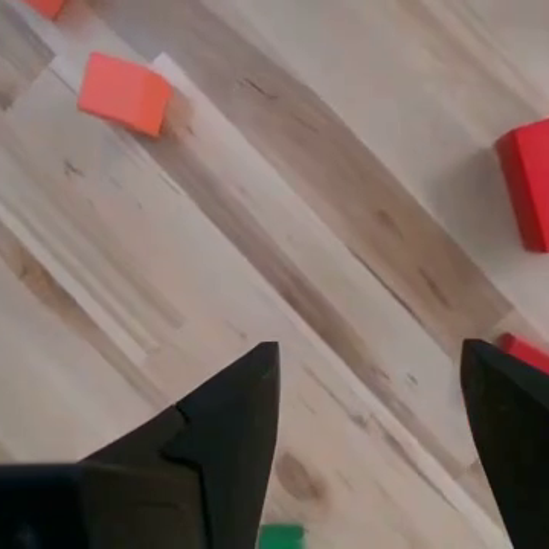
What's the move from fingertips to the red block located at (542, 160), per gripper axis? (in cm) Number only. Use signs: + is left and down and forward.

-8.7, -2.5, 13.7

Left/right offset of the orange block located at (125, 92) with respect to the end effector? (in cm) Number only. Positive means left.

11.2

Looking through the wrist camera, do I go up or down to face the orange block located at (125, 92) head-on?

up

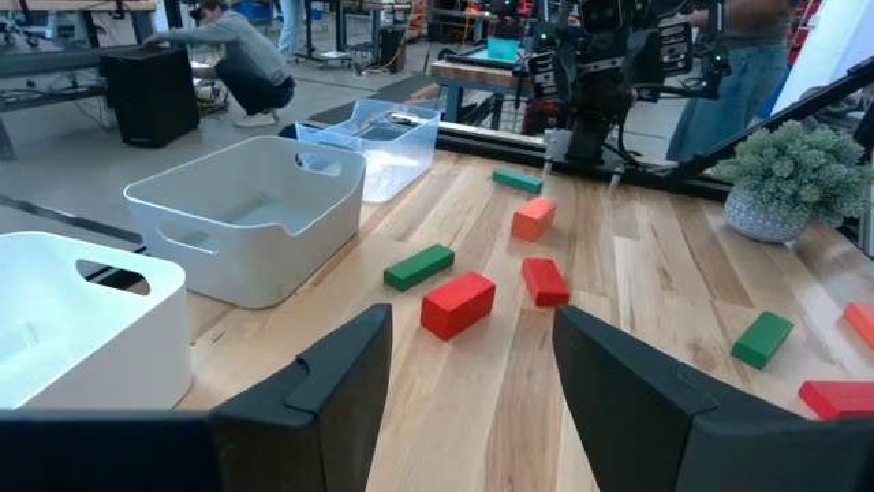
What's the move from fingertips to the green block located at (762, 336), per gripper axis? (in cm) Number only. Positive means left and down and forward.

-25.9, 13.7, 22.4

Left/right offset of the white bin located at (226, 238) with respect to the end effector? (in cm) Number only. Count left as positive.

16.7

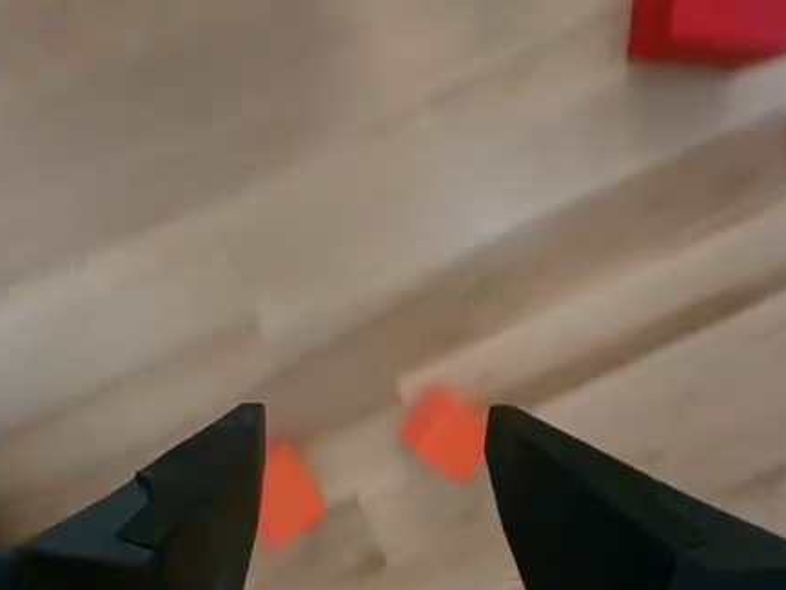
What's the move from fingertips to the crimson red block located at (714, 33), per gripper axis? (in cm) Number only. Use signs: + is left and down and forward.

-14.8, -9.0, 17.4

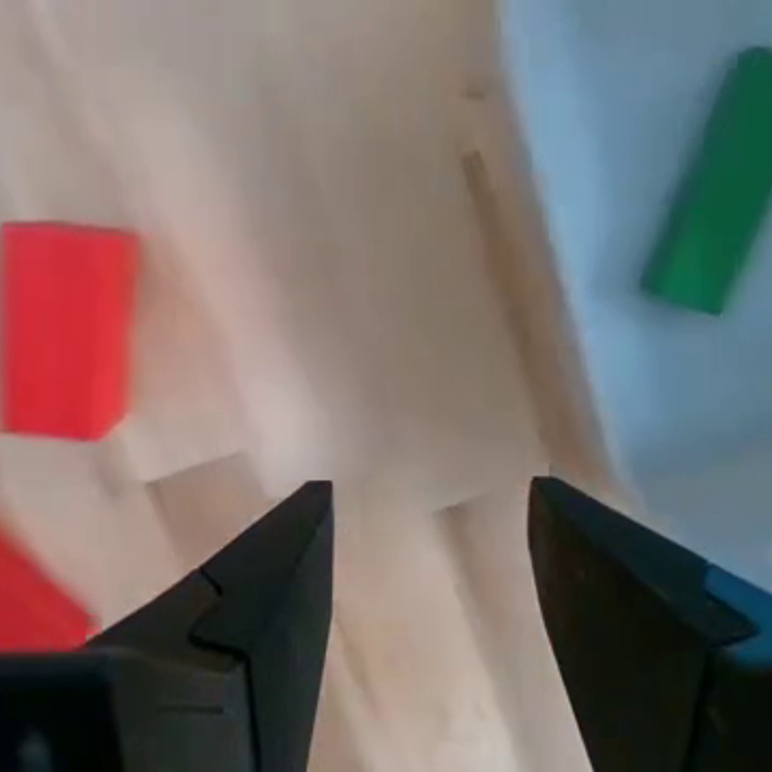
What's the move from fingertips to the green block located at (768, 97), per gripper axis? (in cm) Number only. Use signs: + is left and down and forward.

-10.5, -6.4, 12.4

